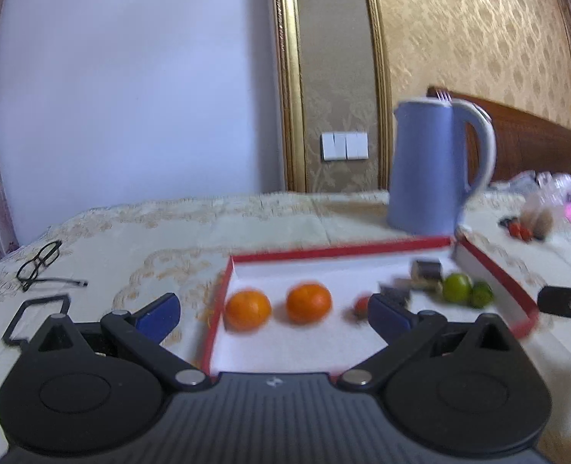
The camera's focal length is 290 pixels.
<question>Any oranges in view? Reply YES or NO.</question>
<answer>YES</answer>
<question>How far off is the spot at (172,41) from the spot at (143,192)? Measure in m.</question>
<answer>Straight-line distance, the spot at (143,192) to the spot at (172,41): 0.572 m.</answer>
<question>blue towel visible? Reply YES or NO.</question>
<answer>NO</answer>
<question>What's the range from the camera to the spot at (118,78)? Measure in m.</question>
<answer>Relative to the camera, the spot at (118,78) sits at a depth of 0.787 m.</answer>
